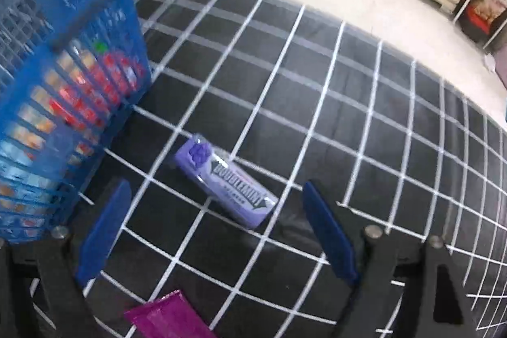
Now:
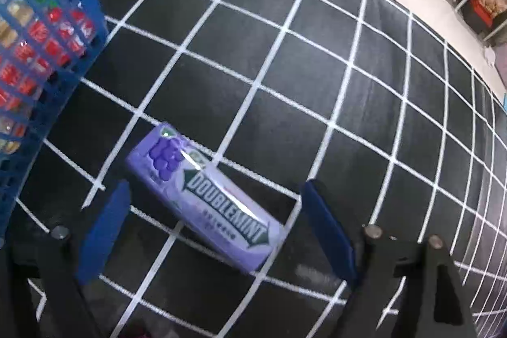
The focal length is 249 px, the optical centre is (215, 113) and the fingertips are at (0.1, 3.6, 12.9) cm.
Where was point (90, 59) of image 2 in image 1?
[140, 93]
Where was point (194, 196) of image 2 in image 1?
[217, 177]
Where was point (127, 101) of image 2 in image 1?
[169, 121]
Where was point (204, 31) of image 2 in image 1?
[220, 72]
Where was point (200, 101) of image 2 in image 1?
[219, 121]
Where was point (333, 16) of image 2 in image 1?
[312, 56]
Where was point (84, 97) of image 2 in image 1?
[137, 119]
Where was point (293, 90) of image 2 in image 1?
[283, 110]
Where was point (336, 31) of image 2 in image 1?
[315, 66]
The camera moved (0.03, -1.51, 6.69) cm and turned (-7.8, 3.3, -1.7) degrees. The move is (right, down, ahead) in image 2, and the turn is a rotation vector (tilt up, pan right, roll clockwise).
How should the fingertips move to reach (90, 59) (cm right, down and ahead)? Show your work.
Match in image 1: (140, 93)
Lens distortion: too large to triangulate
Depth by eye: about 13.9 cm
Right of the camera: about -7.9 cm
Down from the camera: about -3.4 cm
From the fingertips = (right, down, depth) - fingertips = (-7.9, -3.4, 13.9) - (0.1, 3.6, 12.9) = (-8.0, -7.0, 1.0) cm
Is that point where the fingertips would close? no
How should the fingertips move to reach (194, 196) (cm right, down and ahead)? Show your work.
Match in image 1: (217, 177)
Lens distortion: small
Without the rotation = (217, 177) rotated by (7.8, -3.3, 1.7) degrees = (201, 142)
Shift in y = 142 - 196 = -54 px
Pixels from centre = 142 - 113 = 29 px
Depth = (focal length * move down - pixels from centre * move ahead) / shift = (249 * (-1.51) - 29 * 6.69) / (-54) = (-375.99 - 194.01) / (-54) = -570 / (-54) = 10.6 cm
Right of the camera: about -0.9 cm
Down from the camera: about 3.7 cm
From the fingertips = (right, down, depth) - fingertips = (-0.9, 3.7, 10.6) - (0.1, 3.6, 12.9) = (-1.0, 0.1, -2.3) cm
Is that point where the fingertips would close? yes
